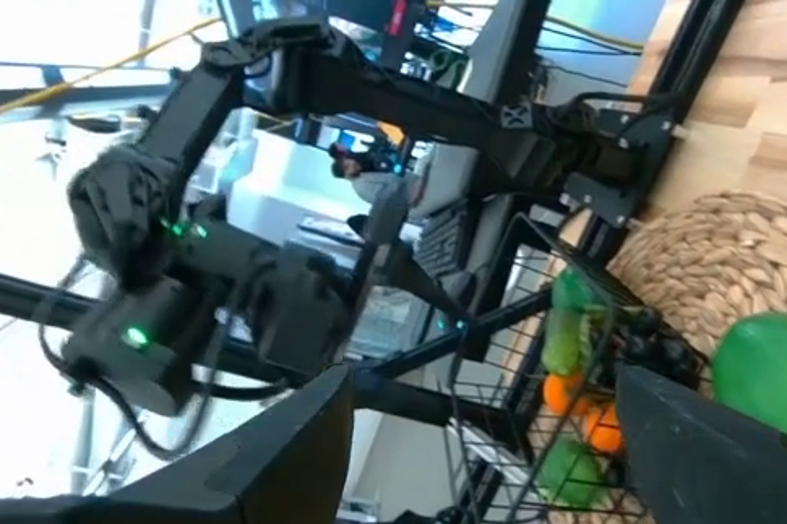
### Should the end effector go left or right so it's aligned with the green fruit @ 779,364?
right

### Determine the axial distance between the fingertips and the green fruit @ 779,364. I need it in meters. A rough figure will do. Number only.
0.16

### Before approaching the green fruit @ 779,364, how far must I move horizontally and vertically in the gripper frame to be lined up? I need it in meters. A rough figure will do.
0.18 right, 0.08 down

